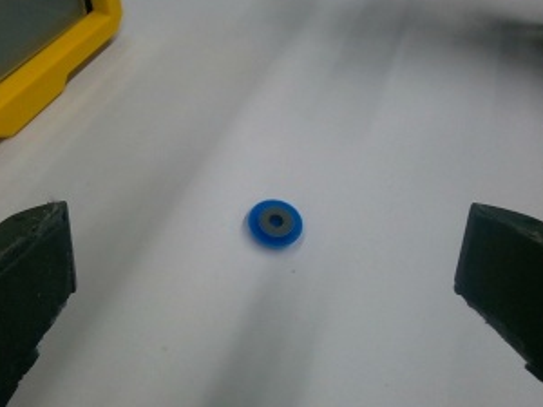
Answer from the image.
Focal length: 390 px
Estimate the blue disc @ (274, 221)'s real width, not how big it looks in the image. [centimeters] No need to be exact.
roughly 3 cm

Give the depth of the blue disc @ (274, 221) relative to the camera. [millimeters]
roughly 215 mm

